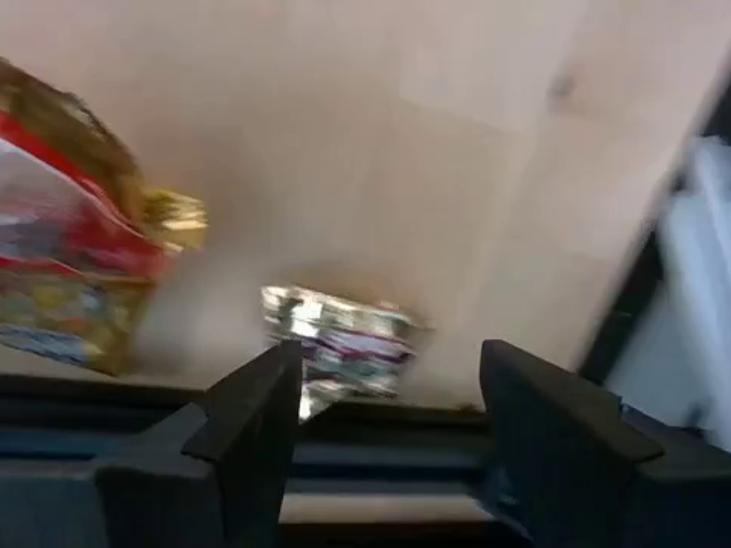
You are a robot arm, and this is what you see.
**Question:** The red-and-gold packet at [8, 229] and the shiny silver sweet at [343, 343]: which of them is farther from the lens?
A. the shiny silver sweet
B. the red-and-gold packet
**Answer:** A.

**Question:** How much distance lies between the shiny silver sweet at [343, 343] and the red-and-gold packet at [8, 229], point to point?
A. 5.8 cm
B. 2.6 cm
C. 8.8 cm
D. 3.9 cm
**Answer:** C.

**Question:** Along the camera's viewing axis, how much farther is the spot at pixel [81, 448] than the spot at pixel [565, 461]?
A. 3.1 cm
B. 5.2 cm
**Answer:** B.

